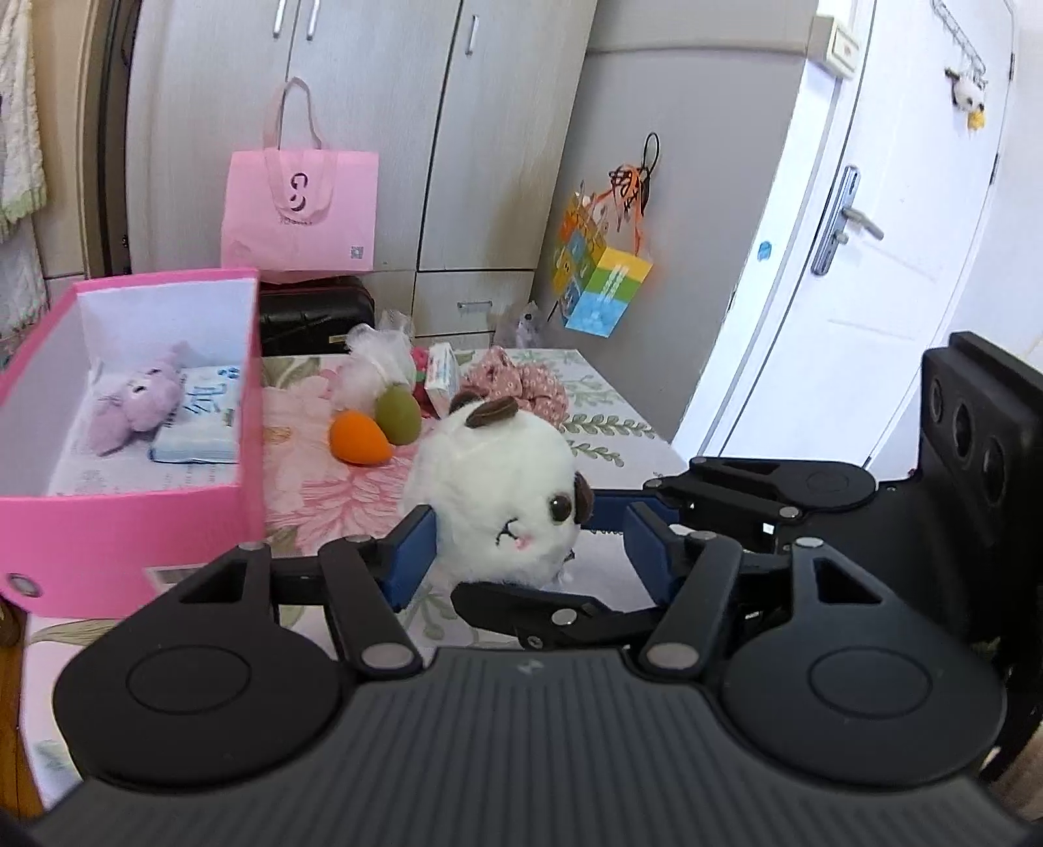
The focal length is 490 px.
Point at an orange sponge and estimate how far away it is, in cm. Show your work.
Location: (358, 440)
Endpoints: (361, 412), (361, 466)
Span in the image = 466 - 412 = 54 px
Physical span ~ 4.3 cm
Distance = focal length * physical span / span in the image = 490 * 4.3 / 54 = 39.0 cm
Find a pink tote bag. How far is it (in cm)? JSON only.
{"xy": [300, 208], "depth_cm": 83.0}
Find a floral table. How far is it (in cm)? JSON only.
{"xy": [306, 482], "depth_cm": 34.9}
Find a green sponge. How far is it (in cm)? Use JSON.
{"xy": [397, 414], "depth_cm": 39.8}
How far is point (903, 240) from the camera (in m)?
0.798
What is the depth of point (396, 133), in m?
0.936
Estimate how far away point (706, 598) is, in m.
0.075
